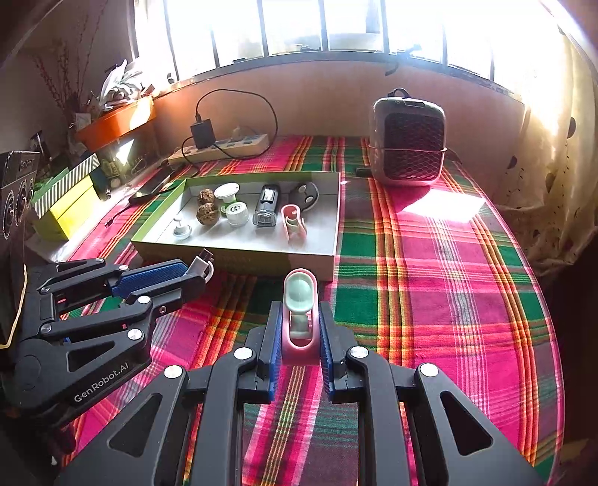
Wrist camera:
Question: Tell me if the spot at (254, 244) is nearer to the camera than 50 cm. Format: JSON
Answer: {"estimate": true}

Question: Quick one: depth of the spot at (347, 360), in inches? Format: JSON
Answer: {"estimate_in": 3.0}

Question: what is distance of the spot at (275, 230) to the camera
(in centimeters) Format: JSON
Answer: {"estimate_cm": 26.3}

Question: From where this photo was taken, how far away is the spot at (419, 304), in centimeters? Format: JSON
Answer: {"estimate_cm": 17.7}

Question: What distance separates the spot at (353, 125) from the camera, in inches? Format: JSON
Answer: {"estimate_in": 18.7}

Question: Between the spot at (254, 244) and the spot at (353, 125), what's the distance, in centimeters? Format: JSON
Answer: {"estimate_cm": 40.8}

